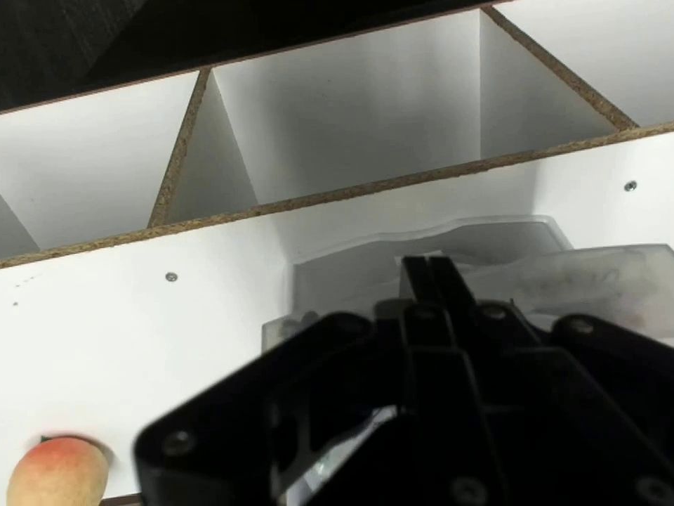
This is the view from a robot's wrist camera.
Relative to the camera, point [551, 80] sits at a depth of 0.394 m.
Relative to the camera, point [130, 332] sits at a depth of 0.369 m.
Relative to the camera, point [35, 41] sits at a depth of 0.990 m.
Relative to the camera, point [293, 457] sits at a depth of 0.107 m.
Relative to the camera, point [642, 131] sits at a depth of 0.309 m.
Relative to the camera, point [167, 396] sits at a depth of 0.419 m.
